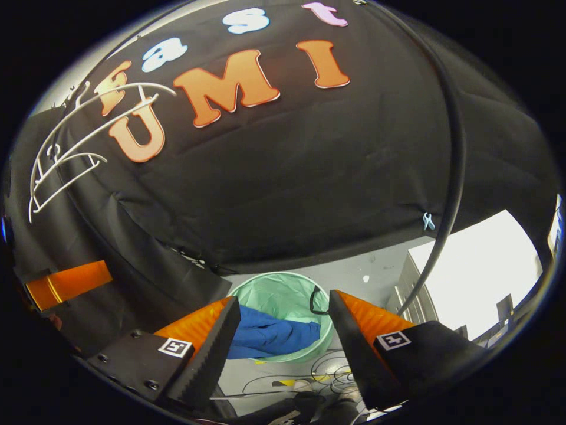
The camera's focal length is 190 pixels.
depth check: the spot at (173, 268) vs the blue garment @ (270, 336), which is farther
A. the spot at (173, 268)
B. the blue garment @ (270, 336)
A. the spot at (173, 268)
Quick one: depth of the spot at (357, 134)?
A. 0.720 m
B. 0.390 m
A. 0.720 m
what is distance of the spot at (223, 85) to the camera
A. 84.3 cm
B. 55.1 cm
B. 55.1 cm
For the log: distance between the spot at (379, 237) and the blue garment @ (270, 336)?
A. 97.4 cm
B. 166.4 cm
A. 97.4 cm
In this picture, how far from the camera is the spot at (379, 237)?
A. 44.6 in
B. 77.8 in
A. 44.6 in
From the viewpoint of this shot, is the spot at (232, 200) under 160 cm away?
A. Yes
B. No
A. Yes
